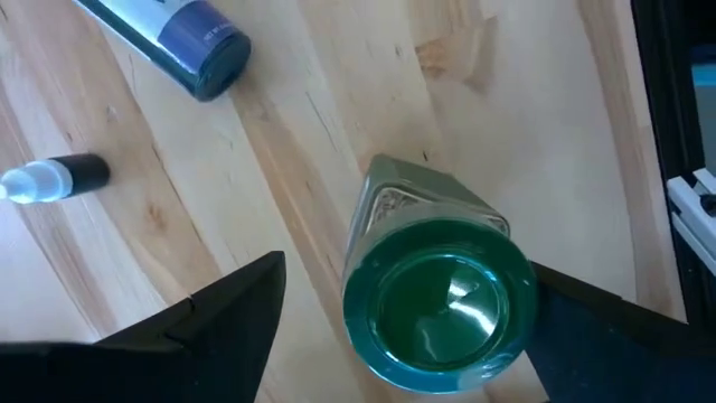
end effector advance needed to reach the small dropper bottle seen at column 50, row 178 ... 0.052m
the green-lidded jar seen at column 440, row 305 left-right offset from the jaws ... right by 0.007m
Aim at the small dropper bottle seen at column 50, row 178 image vertical direction ... up
lateral gap from the jaws to the small dropper bottle seen at column 50, row 178 ... left by 0.144m
